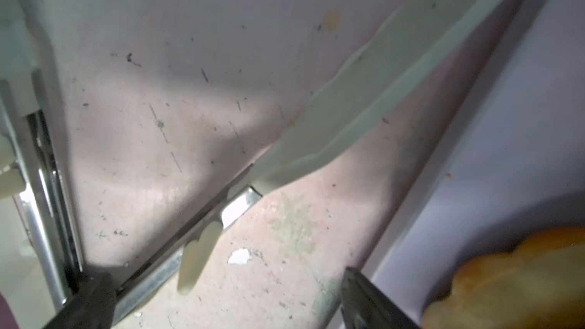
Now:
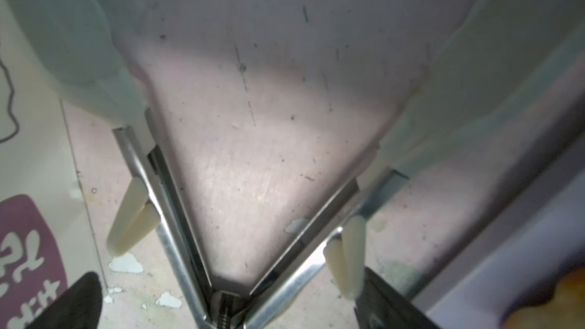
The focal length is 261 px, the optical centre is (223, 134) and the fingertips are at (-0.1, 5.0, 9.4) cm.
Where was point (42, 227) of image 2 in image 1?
out of view
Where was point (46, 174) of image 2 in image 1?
out of view
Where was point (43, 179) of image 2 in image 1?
out of view
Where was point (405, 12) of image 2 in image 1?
[286, 67]
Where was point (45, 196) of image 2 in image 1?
out of view
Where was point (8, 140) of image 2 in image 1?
out of view
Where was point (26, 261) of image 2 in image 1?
out of view
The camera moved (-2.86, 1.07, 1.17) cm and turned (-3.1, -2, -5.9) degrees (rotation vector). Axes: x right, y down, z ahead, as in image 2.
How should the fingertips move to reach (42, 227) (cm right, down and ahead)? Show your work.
In image 1: out of view, so can't triangulate
Estimated depth: about 11.1 cm
Right of the camera: about -7.8 cm
Down from the camera: about 3.7 cm
Offset = (right, down, depth) - fingertips = (-7.8, 3.7, 11.1) - (-0.1, 5.0, 9.4) = (-7.7, -1.3, 1.7) cm
Between the fingers? no
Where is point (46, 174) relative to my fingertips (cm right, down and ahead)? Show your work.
In image 1: out of view, so can't triangulate
Estimated depth: about 11.0 cm
Right of the camera = (x - centre x) * depth / focal length = (46 - 223) * 11.0 / 261 = -7.5 cm
Down from the camera = (y - centre y) * depth / focal length = (174 - 134) * 11.0 / 261 = 1.7 cm
Offset = (right, down, depth) - fingertips = (-7.5, 1.7, 11.0) - (-0.1, 5.0, 9.4) = (-7.4, -3.3, 1.6) cm
Between the fingers? no
